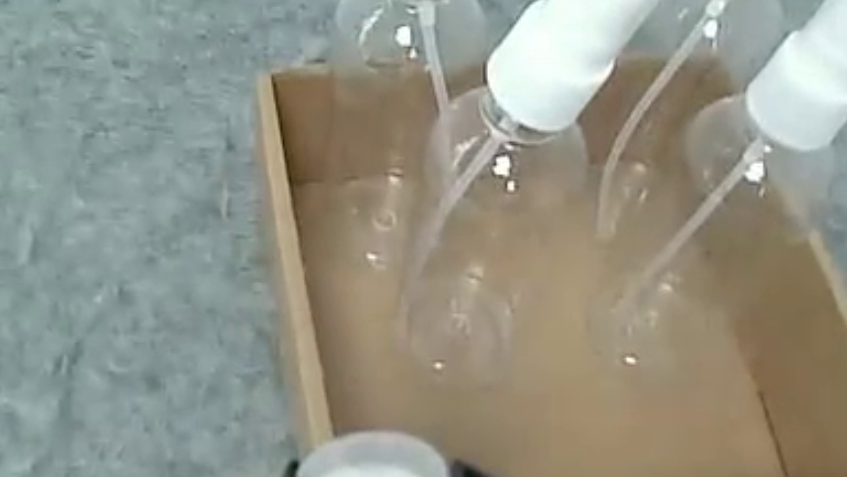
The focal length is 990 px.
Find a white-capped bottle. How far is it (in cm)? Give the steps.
Location: (409, 45)
Endpoints: (331, 39), (488, 39)
Size in the image = 488 - 331 = 157 px
Real size ≈ 4.1 cm
Depth = focal length * real size / size in the image = 990 * 4.1 / 157 = 25.9 cm
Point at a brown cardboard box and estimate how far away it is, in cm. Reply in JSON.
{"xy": [781, 440], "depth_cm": 30.8}
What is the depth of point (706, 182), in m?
0.27
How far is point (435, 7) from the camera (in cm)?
25.3
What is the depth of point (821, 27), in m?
0.22
